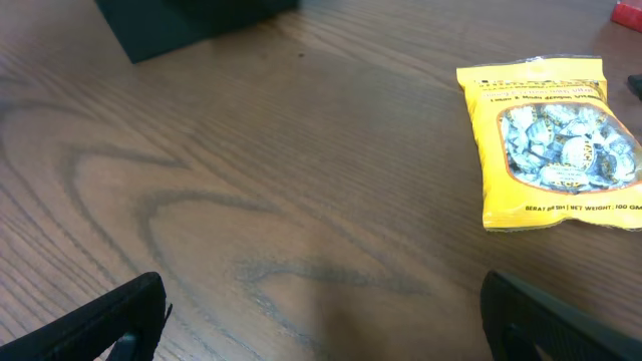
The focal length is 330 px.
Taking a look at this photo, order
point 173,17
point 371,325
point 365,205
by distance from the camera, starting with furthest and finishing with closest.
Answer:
point 173,17 > point 365,205 > point 371,325

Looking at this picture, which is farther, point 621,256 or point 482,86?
point 482,86

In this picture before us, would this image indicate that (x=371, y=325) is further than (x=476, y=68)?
No

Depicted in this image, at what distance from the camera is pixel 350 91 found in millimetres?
294

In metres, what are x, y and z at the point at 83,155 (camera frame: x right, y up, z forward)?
(-0.194, 0.019, 0.267)

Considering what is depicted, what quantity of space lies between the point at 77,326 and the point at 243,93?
0.259 meters

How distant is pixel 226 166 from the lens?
0.829 feet

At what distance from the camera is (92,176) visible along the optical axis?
254mm

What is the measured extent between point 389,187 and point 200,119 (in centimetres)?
17.2

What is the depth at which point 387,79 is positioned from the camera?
0.301m

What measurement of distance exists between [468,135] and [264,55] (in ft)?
0.691

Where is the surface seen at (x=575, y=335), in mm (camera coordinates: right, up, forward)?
(50, -30, 63)

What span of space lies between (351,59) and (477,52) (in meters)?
0.124

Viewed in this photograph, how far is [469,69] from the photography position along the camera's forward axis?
0.288m

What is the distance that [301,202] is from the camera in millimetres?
231

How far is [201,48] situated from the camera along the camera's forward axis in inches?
13.55

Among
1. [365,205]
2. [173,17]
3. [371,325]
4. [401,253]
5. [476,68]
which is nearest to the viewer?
[371,325]

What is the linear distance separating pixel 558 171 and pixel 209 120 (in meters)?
0.262

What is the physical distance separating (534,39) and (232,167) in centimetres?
32.2

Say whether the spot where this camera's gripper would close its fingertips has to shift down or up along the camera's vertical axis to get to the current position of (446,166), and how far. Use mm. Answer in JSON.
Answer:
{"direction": "up", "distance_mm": 44}

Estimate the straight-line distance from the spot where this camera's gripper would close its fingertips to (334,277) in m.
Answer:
0.108

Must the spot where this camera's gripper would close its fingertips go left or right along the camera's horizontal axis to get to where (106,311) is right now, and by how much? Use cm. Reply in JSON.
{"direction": "left", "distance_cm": 4.7}

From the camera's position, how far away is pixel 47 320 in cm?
19.4

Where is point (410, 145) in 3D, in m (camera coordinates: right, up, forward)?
(0.073, 0.026, 0.255)

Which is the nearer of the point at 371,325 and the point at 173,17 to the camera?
the point at 371,325

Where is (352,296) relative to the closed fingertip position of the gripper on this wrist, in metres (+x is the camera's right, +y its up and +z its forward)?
(0.021, -0.035, 0.098)

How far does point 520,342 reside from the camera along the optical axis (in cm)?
7.8
